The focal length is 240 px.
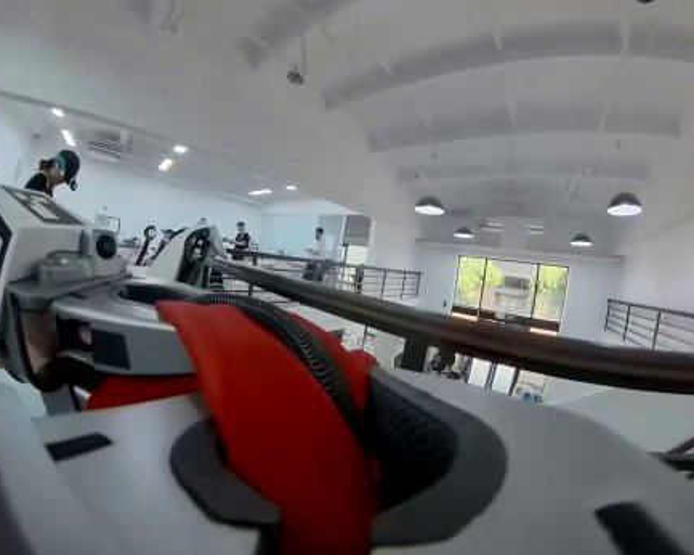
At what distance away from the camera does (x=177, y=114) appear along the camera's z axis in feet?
7.15

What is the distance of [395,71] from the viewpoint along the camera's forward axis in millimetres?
2723

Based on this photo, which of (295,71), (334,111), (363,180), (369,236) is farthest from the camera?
(369,236)

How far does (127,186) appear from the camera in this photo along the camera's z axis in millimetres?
5029

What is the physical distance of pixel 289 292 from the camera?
0.89 m

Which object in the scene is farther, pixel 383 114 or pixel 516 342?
pixel 383 114

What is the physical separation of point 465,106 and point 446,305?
5.32 m

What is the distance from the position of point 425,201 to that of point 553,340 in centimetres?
401.9

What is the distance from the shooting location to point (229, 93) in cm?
252.3

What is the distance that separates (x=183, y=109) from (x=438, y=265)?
22.698 ft

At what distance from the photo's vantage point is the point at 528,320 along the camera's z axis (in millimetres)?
6346

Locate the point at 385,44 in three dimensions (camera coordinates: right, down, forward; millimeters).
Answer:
(509, -2886, 2216)

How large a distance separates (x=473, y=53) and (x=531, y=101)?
1.28 meters

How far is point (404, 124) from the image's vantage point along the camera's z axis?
4018mm

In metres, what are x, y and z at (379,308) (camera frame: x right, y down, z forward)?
(0.088, 0.087, 0.667)

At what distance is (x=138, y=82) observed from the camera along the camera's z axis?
5.576 feet

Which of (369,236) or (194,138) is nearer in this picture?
(194,138)

